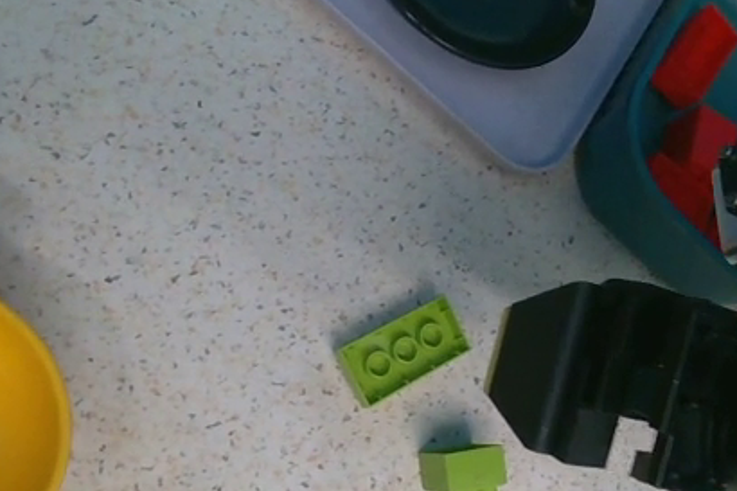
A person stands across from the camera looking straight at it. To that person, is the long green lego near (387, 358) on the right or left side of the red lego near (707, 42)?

right

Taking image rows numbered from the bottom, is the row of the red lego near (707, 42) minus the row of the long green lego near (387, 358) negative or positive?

positive

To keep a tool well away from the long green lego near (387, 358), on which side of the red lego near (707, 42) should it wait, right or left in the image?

right

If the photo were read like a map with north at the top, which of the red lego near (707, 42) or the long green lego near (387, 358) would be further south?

the long green lego

